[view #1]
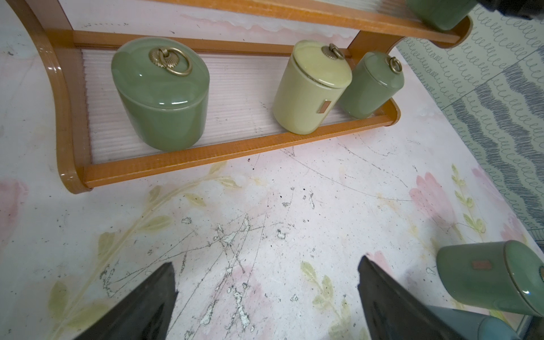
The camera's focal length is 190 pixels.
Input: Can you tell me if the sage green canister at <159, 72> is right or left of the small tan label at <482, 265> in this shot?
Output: left
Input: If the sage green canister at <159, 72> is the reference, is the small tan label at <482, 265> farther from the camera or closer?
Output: farther
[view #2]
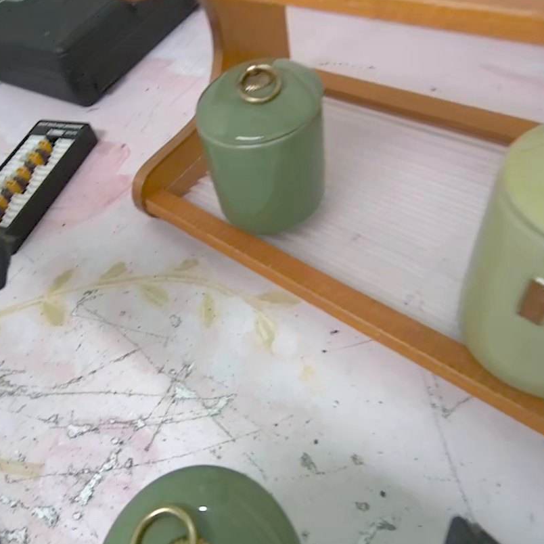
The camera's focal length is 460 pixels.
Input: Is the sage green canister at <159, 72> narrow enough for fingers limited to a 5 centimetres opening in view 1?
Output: no
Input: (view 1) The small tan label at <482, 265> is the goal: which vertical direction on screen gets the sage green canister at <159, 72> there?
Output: down
